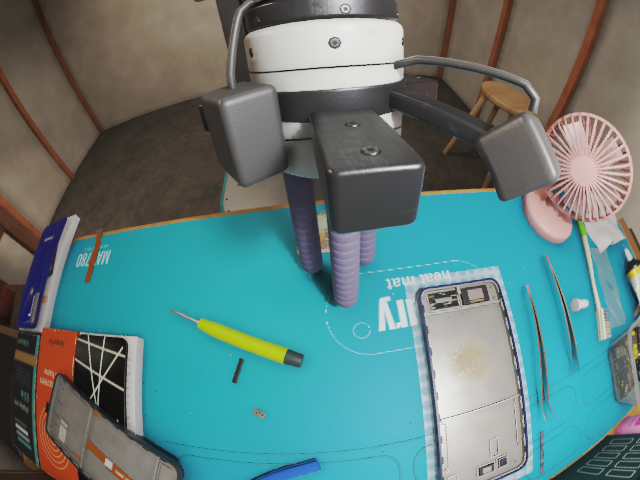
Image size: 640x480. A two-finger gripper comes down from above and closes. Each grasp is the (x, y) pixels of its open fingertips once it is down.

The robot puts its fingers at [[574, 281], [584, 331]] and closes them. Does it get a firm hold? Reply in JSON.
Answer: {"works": true}

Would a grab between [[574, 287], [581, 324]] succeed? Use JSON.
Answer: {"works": true}

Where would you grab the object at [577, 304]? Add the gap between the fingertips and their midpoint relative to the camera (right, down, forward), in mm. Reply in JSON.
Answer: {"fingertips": [[574, 289], [581, 321]], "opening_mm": 34, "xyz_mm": [254, 64, 167]}

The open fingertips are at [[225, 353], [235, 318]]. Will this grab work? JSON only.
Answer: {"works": true}

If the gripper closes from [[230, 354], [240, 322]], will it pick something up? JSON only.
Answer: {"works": true}

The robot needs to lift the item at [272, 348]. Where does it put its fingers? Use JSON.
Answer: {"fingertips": [[222, 356], [238, 316]]}

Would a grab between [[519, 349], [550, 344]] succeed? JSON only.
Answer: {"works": true}

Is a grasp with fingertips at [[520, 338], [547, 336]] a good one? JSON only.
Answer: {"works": true}

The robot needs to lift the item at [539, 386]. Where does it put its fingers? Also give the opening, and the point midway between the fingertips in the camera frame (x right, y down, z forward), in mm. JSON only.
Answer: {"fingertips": [[523, 357], [548, 349]], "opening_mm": 31, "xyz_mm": [180, 94, 155]}

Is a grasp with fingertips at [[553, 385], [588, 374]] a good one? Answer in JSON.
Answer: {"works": false, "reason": "slips"}

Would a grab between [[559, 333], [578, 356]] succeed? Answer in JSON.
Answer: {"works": false, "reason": "slips"}

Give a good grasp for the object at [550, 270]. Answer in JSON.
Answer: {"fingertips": [[544, 295], [566, 294]]}

